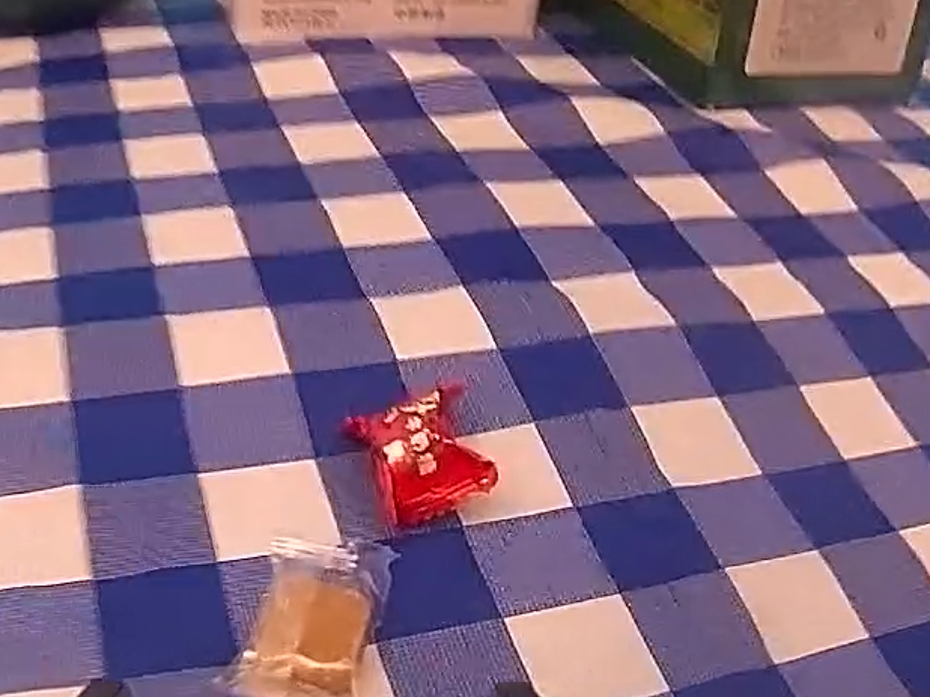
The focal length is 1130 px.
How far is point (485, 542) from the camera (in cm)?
24.7
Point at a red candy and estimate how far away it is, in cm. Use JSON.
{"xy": [431, 473], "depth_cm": 24.6}
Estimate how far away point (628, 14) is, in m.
0.451
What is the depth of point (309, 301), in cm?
30.5
